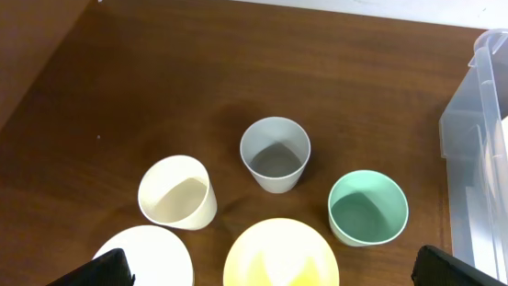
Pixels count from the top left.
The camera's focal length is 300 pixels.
Are the gripper fingertips closer than 70 centimeters to the mint cup?
yes
Are the gripper fingertips closer than 40 centimeters to the yellow bowl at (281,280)?
yes
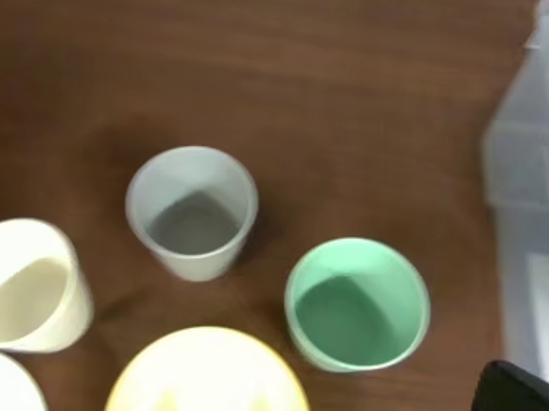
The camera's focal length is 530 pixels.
Are the gripper fingertips closer than 40 centimeters to the green cup?
yes
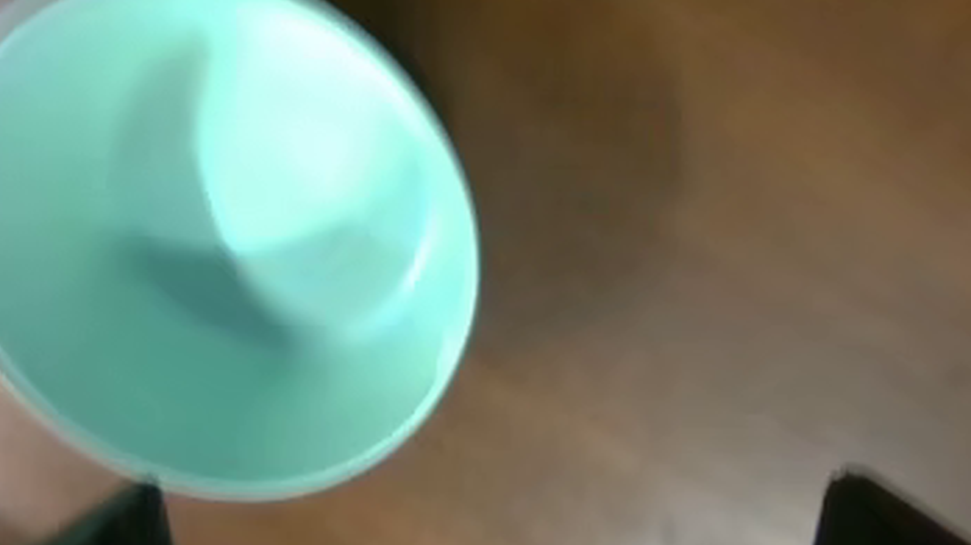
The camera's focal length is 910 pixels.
Are the gripper fingertips closer than 7 centimeters to the green cup?
no
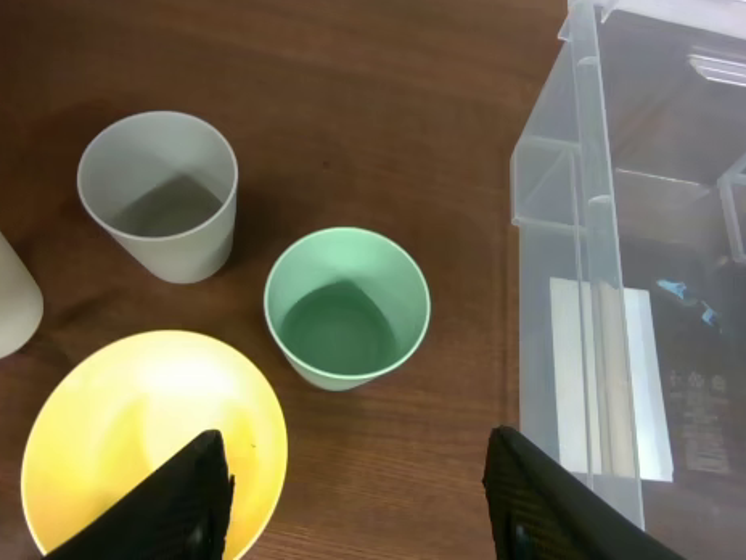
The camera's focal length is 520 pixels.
Are the gripper fingertips closer than 9 centimeters to the yellow bowl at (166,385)?
no
